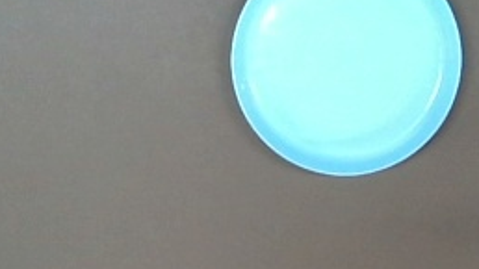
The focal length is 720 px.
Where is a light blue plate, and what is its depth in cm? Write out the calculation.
Location: (348, 43)
Edge pixels: (233, 59), (461, 59)
Size in the image = 461 - 233 = 228 px
Physical size: about 18.5 cm
Distance from the camera = focal length * physical size / size in the image = 720 * 18.5 / 228 = 58.4 cm
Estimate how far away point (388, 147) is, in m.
0.602
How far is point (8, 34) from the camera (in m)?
0.606
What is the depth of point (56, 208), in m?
0.637
